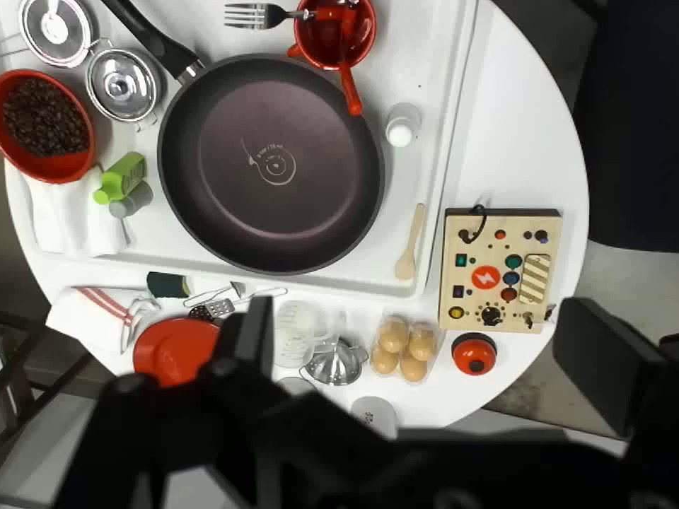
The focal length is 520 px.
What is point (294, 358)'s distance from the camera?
0.912 m

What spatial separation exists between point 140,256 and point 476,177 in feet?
1.782

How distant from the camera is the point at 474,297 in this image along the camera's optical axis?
77.7cm

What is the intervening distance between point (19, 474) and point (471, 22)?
197.8cm

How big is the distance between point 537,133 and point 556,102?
0.139 feet

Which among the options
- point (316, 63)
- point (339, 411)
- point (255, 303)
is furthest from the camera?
point (316, 63)

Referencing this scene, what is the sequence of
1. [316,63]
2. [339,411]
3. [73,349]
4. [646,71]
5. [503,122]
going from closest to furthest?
1. [339,411]
2. [316,63]
3. [503,122]
4. [646,71]
5. [73,349]

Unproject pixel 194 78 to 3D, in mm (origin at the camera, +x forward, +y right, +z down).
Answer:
(644, -182, -222)

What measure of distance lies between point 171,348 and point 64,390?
1.457 meters

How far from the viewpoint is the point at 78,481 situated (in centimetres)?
7.9

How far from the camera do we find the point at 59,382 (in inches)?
72.67

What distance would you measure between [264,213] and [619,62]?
0.577m

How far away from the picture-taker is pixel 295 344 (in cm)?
89.4

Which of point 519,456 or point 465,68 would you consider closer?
point 519,456

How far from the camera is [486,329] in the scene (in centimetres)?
79.9

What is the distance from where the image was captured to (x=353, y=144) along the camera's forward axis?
703 mm

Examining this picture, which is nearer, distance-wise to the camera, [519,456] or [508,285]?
[519,456]

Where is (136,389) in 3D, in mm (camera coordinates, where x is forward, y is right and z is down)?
(100, -40, 27)

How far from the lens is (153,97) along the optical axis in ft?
2.268

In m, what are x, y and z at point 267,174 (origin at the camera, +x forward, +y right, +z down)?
(0.748, -0.105, -0.116)

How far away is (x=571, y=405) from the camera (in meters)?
1.828

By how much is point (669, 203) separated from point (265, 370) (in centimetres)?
90.7

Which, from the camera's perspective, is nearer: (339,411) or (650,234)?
(339,411)
